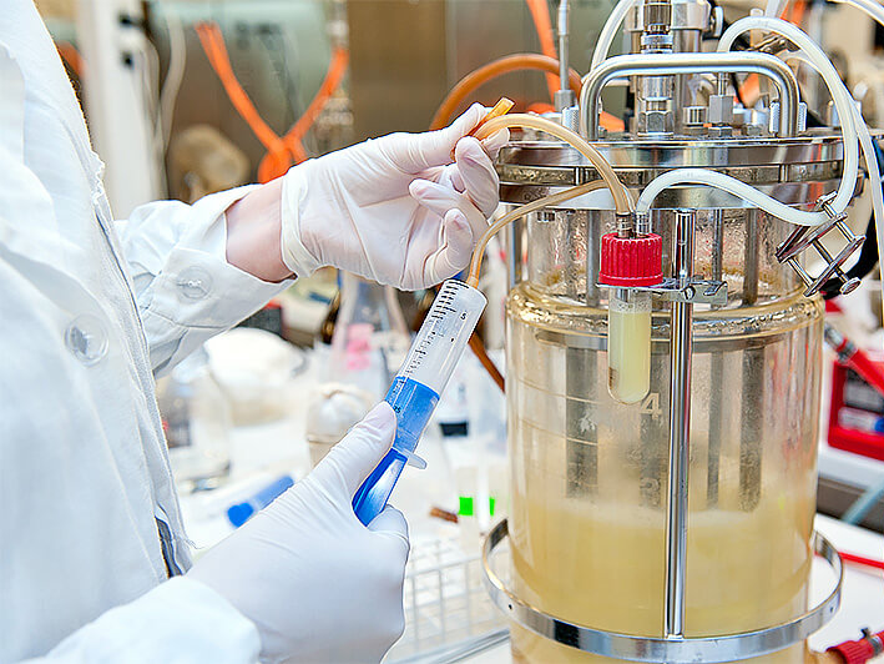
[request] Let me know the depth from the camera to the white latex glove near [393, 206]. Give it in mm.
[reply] 901 mm
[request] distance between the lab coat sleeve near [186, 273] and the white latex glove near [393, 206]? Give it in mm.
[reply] 156 mm
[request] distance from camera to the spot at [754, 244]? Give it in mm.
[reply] 790 mm
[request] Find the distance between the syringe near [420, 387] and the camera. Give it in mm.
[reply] 811 mm
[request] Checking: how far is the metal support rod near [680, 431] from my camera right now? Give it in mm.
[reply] 759 mm
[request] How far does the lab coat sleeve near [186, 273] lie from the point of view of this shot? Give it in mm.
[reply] 931 mm
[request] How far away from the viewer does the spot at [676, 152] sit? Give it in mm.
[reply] 742 mm
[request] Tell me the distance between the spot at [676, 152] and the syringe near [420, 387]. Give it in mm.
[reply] 209 mm
